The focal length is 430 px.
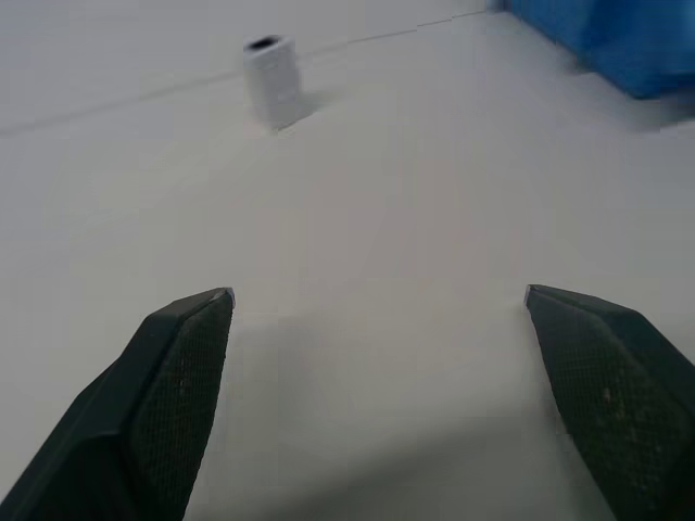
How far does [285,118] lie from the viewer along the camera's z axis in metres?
0.195

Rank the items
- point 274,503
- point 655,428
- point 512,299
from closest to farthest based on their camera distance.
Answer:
point 655,428, point 274,503, point 512,299

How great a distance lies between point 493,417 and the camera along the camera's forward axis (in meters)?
0.095

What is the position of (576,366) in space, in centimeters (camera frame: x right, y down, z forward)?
(4.3, 1.9, 7.9)

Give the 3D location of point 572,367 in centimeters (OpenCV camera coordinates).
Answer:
(4.3, 2.0, 8.0)

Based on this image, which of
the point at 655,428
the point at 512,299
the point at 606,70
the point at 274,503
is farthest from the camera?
the point at 606,70

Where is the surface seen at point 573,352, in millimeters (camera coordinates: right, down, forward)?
(43, 17, 80)

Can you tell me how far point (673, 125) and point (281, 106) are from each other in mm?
155

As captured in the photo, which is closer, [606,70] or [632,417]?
[632,417]

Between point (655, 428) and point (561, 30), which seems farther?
point (561, 30)

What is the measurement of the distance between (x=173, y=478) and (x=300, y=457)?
0.109 ft

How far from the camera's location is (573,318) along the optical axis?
0.262ft

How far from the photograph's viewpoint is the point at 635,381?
64 millimetres

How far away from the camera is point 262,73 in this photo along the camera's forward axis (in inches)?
7.00

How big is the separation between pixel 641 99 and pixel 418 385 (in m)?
0.158

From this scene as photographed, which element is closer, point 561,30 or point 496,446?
point 496,446

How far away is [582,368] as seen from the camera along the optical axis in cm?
7.7

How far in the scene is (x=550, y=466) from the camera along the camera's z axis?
3.44 inches

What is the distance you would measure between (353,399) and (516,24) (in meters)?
0.233

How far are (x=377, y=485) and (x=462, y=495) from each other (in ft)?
0.057

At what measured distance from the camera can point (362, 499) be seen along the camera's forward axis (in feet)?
0.289

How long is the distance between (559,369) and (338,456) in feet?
0.165

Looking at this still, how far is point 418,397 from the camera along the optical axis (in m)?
0.101
